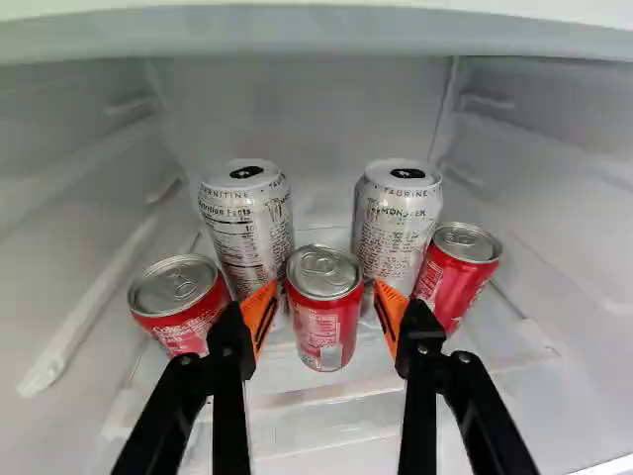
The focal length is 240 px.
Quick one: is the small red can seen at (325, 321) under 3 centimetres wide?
No
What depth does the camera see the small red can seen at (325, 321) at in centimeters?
16.2
